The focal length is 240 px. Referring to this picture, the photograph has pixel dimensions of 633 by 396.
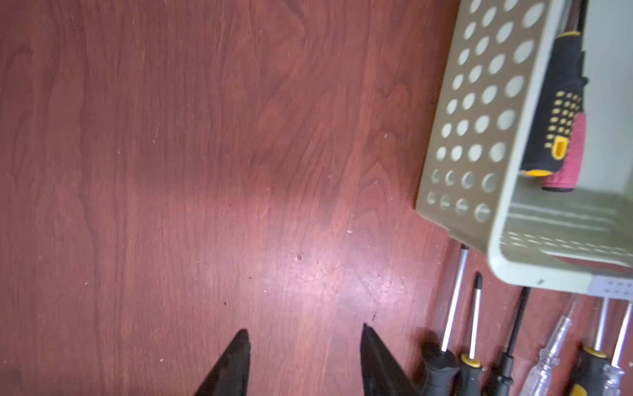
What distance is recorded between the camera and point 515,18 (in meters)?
0.123

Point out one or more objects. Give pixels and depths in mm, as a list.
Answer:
- bin [472, 100]: 146 mm

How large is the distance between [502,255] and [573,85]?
5.78 inches

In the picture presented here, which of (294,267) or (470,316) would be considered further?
(470,316)

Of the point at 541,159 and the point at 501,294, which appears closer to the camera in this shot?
the point at 541,159

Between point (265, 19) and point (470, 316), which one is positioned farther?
point (470, 316)

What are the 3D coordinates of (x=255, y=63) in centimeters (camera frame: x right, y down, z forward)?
(-4.3, -8.7, 16.6)

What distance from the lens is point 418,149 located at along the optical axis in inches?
7.57

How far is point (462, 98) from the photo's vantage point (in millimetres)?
156

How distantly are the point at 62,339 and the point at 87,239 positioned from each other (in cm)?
7.7

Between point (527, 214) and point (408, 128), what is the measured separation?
0.427ft

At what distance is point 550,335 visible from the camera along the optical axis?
0.243 meters

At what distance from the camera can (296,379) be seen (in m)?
0.211

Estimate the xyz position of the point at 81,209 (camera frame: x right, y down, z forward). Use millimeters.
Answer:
(-165, 7, 163)

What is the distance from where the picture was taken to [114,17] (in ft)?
0.489

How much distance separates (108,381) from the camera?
186mm

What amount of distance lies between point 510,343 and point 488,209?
0.189 meters

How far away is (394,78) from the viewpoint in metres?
0.181
